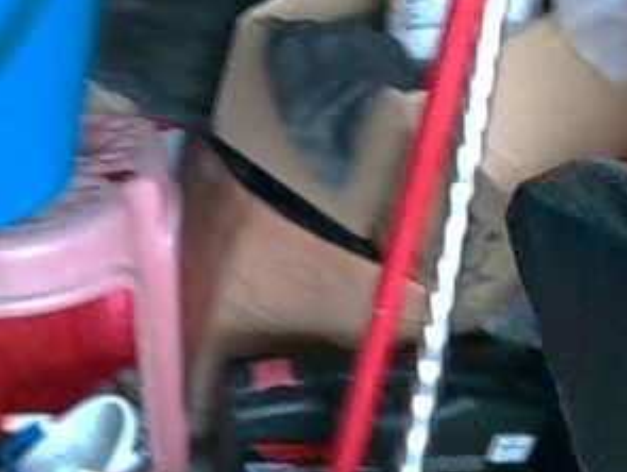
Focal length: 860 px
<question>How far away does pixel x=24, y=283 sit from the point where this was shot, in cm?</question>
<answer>69.0 centimeters</answer>
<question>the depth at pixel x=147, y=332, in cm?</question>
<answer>80.6 centimeters</answer>
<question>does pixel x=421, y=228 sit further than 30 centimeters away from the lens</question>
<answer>Yes</answer>
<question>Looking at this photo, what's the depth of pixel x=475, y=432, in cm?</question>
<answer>89.4 centimeters</answer>
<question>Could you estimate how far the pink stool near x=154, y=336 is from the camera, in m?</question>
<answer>0.817 meters</answer>
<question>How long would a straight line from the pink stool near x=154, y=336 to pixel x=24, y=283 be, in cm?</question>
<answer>16.2 centimeters</answer>
